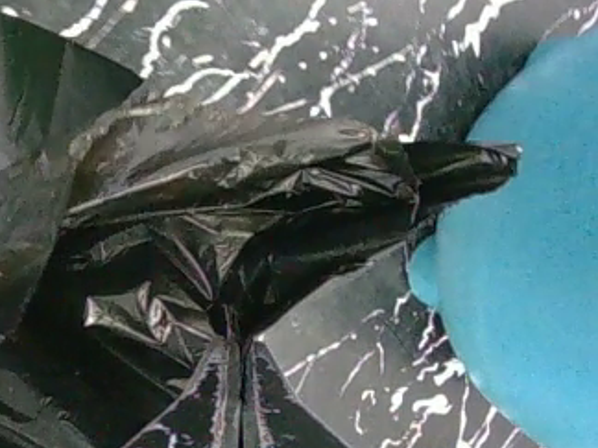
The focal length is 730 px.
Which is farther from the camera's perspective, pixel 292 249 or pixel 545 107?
pixel 545 107

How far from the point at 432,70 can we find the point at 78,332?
247 mm

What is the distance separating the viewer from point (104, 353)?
5.63 inches

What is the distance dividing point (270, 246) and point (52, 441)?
6.3 centimetres

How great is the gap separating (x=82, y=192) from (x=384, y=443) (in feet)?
0.908

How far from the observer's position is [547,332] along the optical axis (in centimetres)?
26.4

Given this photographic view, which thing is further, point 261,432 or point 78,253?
point 78,253

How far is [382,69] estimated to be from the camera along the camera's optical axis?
13.08 inches

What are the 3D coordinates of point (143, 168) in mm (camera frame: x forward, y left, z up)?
(134, 29, 10)

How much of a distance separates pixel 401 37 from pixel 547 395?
0.167 meters

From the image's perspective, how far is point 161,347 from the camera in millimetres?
141

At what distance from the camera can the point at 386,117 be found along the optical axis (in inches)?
13.27

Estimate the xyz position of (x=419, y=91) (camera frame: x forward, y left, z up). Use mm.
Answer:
(343, -55, 61)

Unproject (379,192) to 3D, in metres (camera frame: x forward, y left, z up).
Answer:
(0.133, -0.014, 0.006)

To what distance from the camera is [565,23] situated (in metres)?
0.374

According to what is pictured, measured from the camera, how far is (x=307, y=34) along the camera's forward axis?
12.33 inches

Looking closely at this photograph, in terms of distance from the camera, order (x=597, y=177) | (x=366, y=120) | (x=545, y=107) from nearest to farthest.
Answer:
(x=597, y=177)
(x=545, y=107)
(x=366, y=120)

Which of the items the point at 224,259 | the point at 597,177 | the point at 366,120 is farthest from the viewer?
the point at 366,120

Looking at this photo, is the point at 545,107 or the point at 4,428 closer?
the point at 4,428

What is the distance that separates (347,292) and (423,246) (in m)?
0.043

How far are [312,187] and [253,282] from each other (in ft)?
0.069

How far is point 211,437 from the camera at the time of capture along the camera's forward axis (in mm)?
94

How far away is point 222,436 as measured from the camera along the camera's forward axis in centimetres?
9.7
